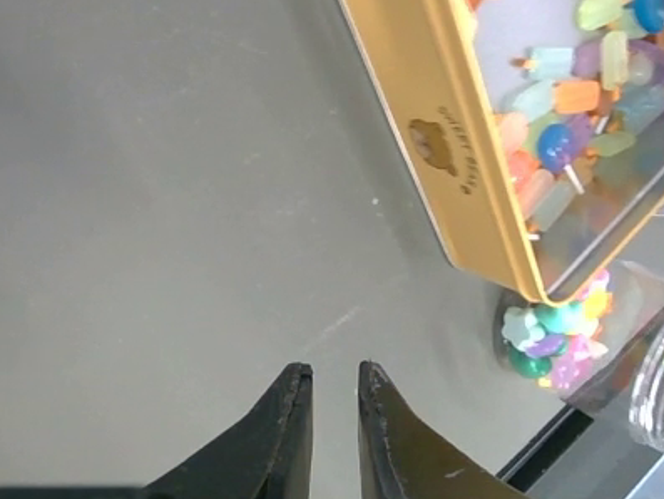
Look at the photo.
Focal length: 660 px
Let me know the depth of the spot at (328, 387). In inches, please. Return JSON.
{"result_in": 11.8}
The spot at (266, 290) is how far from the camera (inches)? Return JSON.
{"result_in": 10.4}
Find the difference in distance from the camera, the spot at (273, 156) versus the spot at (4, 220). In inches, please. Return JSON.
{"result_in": 2.0}
